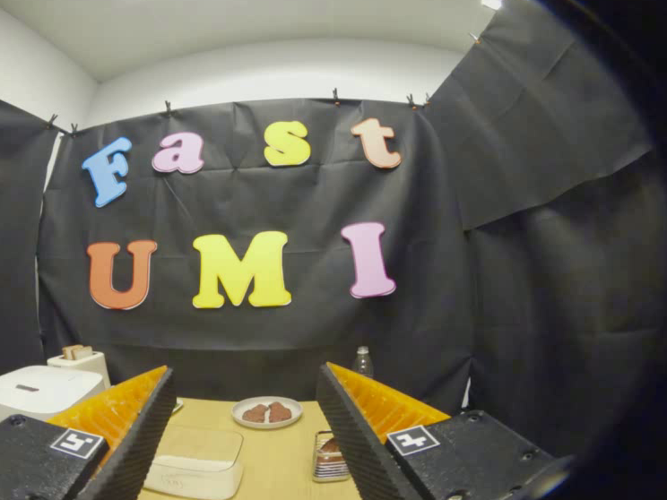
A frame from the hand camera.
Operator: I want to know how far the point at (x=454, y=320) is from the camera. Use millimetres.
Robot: 1057 millimetres
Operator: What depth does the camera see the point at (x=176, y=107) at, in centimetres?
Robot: 114.0 centimetres
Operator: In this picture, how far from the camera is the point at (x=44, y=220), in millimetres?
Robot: 720 millimetres
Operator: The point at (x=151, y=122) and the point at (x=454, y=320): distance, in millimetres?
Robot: 1662 millimetres
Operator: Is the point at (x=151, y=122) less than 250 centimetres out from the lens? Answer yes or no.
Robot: yes
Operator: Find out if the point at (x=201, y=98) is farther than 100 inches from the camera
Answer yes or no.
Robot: no
